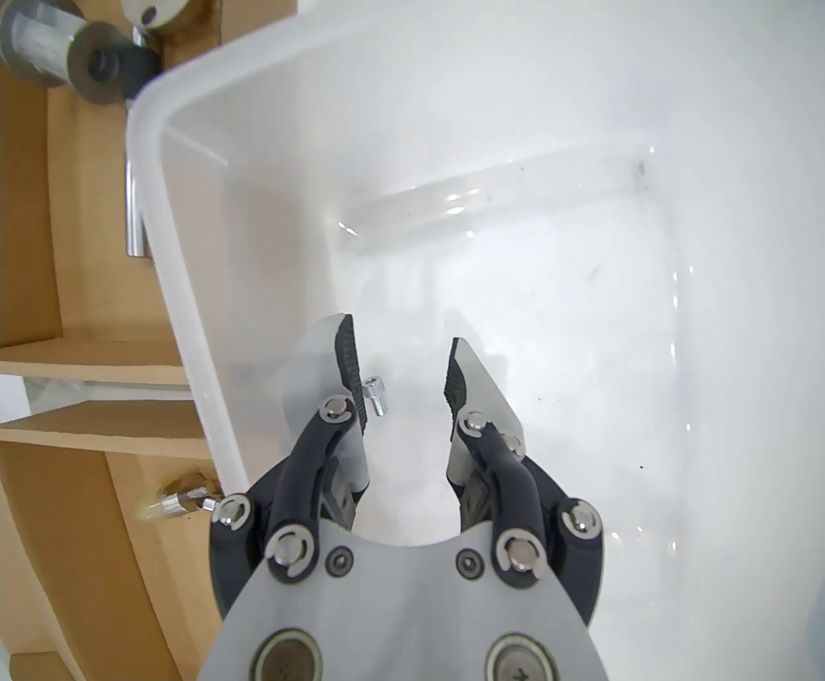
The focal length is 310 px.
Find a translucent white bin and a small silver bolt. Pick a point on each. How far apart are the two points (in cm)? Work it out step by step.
Translucent white bin: pixel (153, 193), depth ≈ 9.2 cm
Small silver bolt: pixel (376, 394), depth ≈ 18.1 cm
Gap across the image ≈ 9.9 cm
Depth gap = 18.1 - 9.2 = 8.9 cm
Distance = √(gap across the image² + depth gap²) = √(9.9² + 8.9²) = 13.3 cm
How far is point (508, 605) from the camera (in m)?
0.052
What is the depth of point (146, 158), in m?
0.089
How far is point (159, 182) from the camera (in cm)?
9.1
